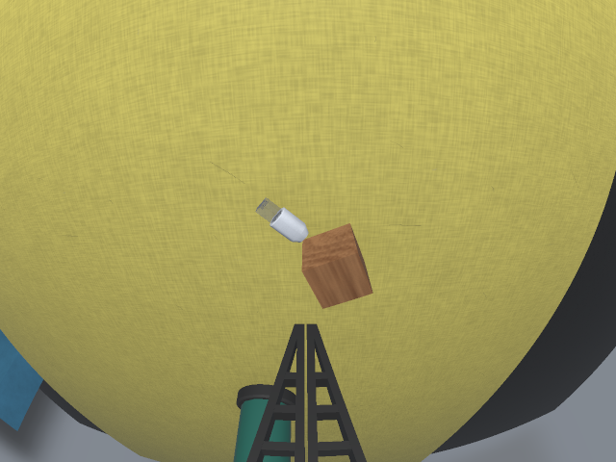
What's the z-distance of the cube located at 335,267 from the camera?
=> 7.5 in, roughly.
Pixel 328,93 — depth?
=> It's roughly 6.7 in from the lens.
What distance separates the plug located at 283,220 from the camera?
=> The depth is 8.0 in.
